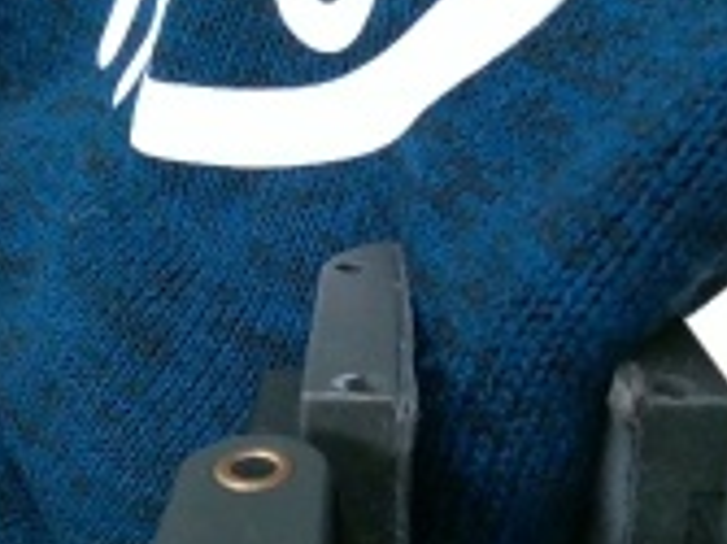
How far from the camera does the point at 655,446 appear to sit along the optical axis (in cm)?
7.4

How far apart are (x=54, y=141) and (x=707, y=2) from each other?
119 mm

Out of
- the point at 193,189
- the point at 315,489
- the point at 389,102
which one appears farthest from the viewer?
the point at 193,189

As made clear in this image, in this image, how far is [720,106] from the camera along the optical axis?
75 mm

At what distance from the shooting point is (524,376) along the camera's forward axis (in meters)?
0.082

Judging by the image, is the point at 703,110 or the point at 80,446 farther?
the point at 80,446

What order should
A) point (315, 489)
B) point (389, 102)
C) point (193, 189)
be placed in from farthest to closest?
point (193, 189) → point (389, 102) → point (315, 489)

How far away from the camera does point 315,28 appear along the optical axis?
11.3 cm

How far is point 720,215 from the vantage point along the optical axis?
7.8 centimetres

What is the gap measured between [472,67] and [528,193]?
0.66 inches

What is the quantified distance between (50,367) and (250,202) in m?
0.041

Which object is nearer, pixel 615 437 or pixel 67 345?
pixel 615 437

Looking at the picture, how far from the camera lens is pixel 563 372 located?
0.081m

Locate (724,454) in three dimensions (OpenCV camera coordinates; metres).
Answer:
(0.029, 0.014, 0.074)

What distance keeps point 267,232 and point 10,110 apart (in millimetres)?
85

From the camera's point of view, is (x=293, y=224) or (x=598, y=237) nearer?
(x=598, y=237)

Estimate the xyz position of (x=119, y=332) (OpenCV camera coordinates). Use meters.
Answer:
(-0.033, 0.008, 0.127)

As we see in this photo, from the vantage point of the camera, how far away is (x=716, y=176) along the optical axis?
7.6cm

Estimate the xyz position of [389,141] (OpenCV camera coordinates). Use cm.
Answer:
(0.3, -1.4, 10.1)

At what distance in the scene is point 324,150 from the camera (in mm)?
110

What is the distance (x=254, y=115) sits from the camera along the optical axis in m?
0.122

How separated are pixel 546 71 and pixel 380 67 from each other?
0.022 m

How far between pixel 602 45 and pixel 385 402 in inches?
1.50
